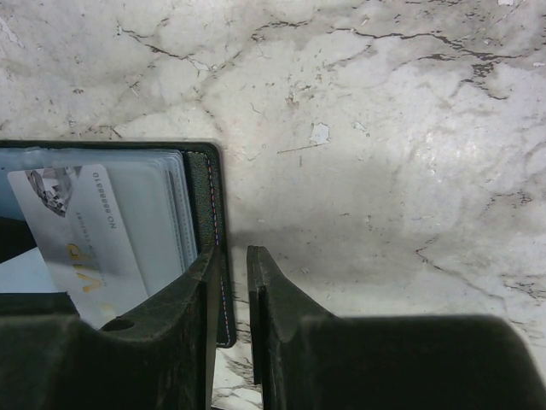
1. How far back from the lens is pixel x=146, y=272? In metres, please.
Roughly 0.160 metres
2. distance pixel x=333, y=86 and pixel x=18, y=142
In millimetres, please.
Roughly 139 millimetres
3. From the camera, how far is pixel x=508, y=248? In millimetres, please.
Roughly 137 millimetres
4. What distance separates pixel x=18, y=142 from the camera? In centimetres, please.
Roughly 15.9 centimetres
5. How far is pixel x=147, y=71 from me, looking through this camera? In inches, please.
Roughly 5.3 inches
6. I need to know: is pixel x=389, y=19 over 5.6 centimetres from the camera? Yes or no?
Yes
